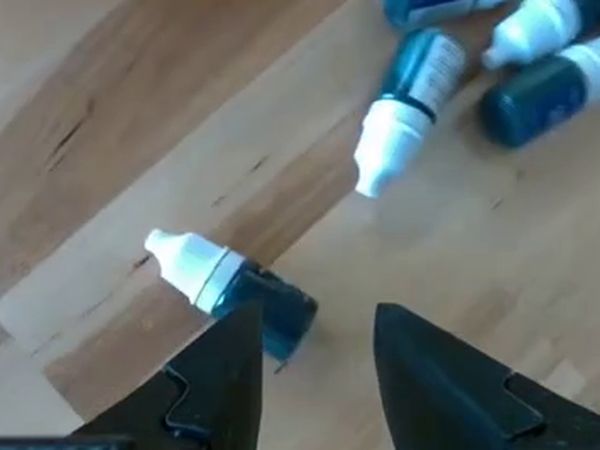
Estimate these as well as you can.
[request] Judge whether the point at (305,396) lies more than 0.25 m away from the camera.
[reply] no
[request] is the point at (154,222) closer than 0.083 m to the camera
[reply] no
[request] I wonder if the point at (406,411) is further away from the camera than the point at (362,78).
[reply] no
